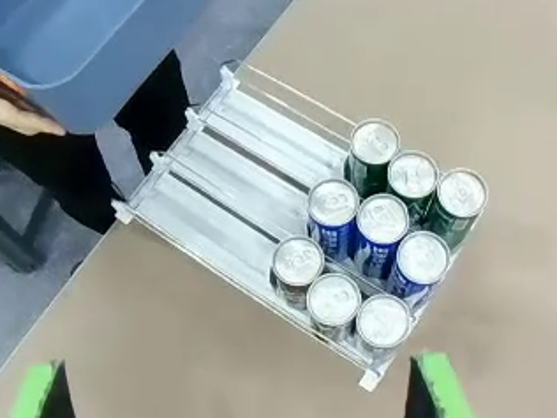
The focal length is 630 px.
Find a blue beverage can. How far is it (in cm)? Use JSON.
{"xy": [334, 201], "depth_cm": 61.8}
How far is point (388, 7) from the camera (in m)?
0.874
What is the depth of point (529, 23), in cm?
83.7
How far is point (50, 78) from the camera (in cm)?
60.7
